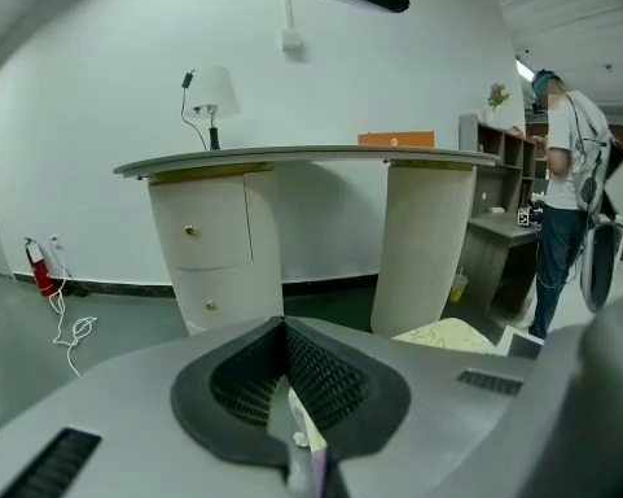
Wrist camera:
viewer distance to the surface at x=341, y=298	109.9 cm.
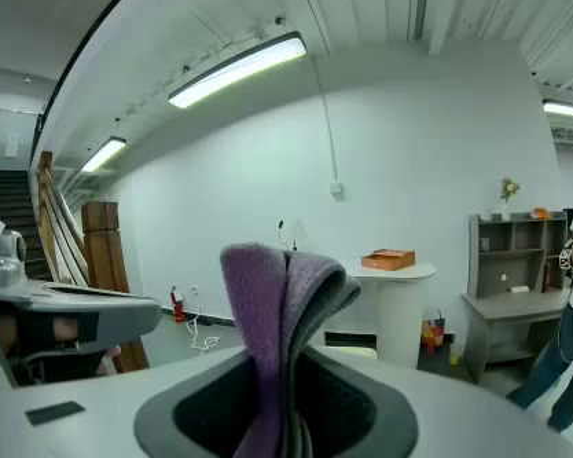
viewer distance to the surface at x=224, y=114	199.9 cm.
